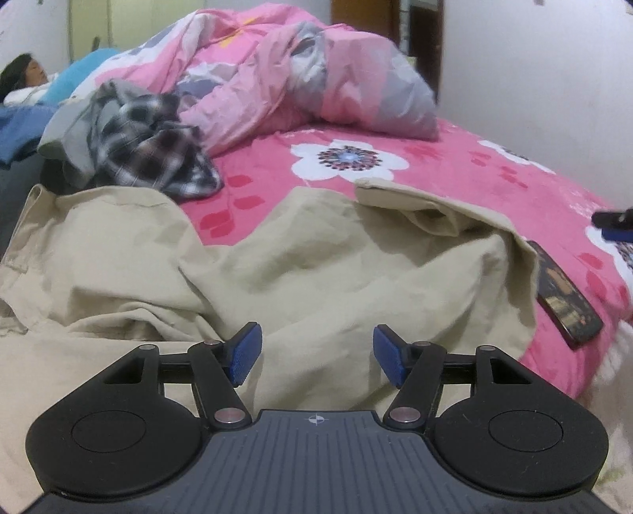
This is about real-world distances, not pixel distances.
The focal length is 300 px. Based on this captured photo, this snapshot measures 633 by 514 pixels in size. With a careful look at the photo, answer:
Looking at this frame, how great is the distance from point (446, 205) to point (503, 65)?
6.235 feet

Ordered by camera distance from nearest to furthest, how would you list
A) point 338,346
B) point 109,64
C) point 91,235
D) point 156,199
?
point 338,346
point 91,235
point 156,199
point 109,64

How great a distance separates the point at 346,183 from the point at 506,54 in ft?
5.71

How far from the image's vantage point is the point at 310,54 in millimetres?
644

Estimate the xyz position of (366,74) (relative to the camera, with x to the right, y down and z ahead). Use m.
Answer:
(0.124, -0.473, 0.638)

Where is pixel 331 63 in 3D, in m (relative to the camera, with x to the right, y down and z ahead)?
(0.035, -0.498, 0.630)

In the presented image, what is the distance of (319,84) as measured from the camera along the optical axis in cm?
65.7

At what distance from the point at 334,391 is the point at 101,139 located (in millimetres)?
485

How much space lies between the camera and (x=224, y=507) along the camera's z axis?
0.04 metres

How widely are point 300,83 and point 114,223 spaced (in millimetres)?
576

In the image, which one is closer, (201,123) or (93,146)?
(93,146)

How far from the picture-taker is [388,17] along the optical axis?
2060 mm

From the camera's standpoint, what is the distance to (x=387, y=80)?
0.64 m

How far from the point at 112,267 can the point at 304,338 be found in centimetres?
20.4

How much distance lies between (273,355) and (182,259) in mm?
151

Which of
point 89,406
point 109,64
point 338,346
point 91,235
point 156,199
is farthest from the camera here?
point 109,64

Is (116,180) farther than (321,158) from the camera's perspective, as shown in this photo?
No

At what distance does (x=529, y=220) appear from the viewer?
40.1 centimetres

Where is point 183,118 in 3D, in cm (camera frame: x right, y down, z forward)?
(-30.1, -31.8, 56.2)

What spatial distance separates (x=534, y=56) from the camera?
1.03 metres

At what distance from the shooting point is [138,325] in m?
0.20

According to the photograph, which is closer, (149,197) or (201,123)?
(149,197)

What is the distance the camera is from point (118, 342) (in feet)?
0.60
